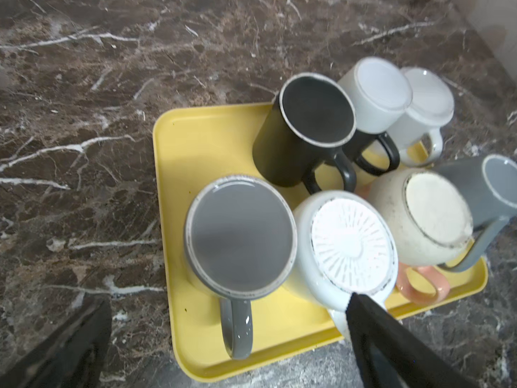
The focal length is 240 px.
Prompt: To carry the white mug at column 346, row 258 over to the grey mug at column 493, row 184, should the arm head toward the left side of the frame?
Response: No.

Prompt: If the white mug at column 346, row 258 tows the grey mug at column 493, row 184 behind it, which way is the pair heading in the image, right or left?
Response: Left.

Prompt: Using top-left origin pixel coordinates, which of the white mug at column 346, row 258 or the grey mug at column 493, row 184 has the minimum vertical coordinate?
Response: The grey mug.

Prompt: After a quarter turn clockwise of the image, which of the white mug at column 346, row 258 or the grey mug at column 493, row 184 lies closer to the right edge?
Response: The grey mug.

